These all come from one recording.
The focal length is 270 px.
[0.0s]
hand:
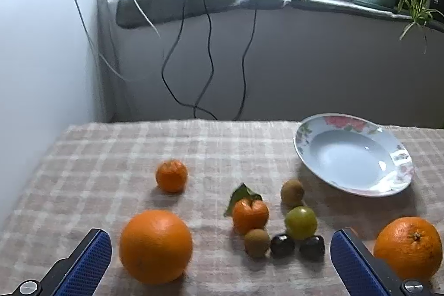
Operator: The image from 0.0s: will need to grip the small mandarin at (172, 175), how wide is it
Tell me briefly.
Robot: Around 3.9 cm across.
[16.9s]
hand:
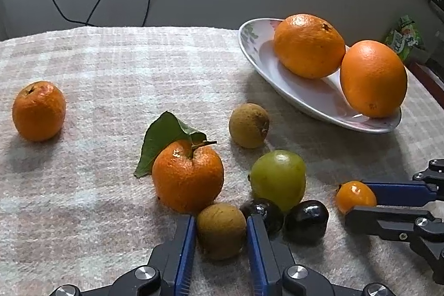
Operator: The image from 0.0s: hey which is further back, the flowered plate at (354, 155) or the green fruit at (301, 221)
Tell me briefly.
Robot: The flowered plate.
